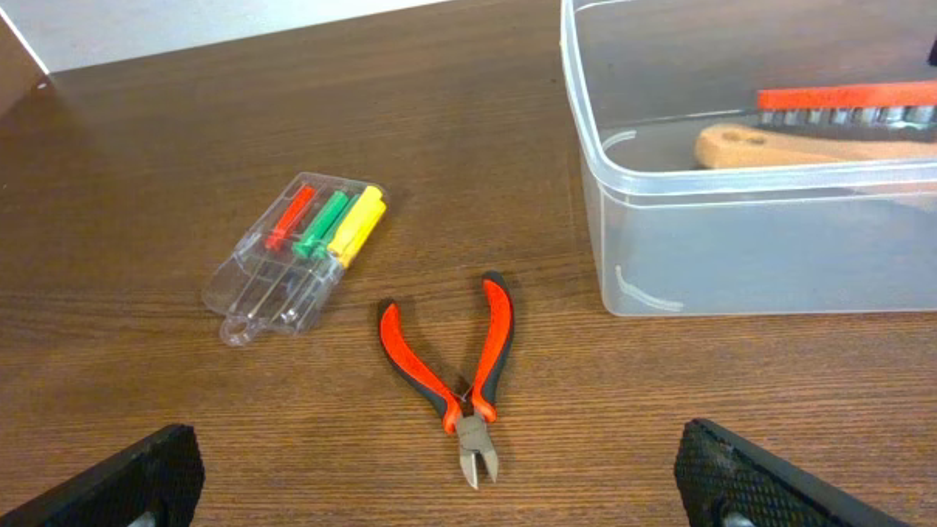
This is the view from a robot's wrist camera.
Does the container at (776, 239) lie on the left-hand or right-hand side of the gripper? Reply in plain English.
To reach the container at (776, 239), the hand has to go right.

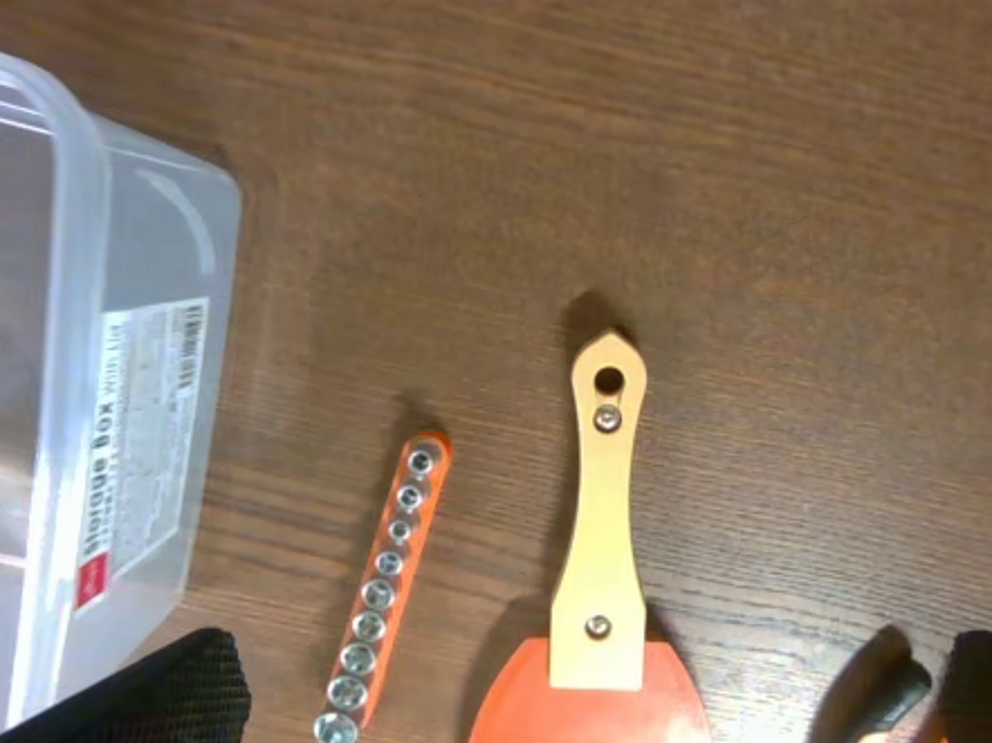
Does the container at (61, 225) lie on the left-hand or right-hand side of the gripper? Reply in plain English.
To reach the container at (61, 225), the hand has to go left.

